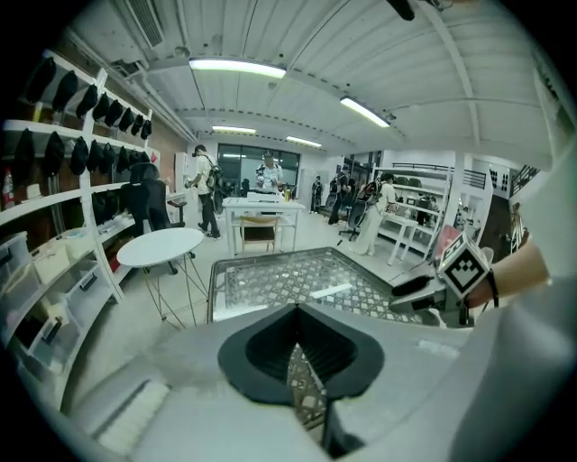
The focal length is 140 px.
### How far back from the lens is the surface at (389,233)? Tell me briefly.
Roughly 2.92 m from the viewpoint.

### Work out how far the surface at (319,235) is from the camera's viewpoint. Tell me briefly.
2.92 m.

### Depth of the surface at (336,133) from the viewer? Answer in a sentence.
The camera is 3.38 m from the surface at (336,133).

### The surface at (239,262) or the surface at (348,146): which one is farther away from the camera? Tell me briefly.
Looks like the surface at (348,146).

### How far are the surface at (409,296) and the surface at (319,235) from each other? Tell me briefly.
2.75 m or so.

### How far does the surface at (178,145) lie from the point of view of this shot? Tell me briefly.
Maybe 2.86 m.

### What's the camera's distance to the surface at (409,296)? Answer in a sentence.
It's roughly 0.20 m from the lens.

